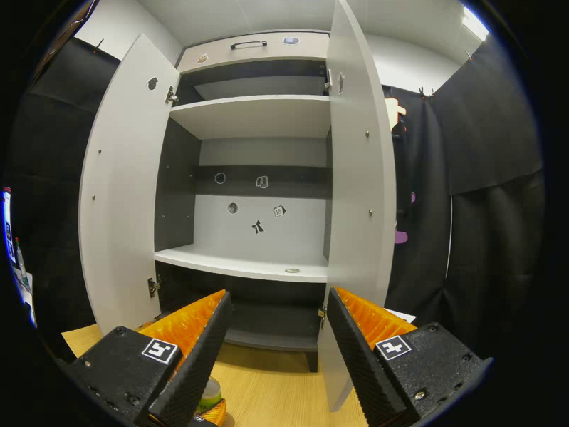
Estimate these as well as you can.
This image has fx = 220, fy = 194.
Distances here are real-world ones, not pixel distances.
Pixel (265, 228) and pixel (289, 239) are 4 inches apart.
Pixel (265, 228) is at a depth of 30 inches.
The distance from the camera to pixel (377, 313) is 4 inches.
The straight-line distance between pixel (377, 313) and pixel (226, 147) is 32 inches.
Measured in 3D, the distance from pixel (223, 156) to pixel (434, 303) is 53 inches.
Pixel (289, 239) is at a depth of 29 inches.
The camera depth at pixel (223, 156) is 31 inches.
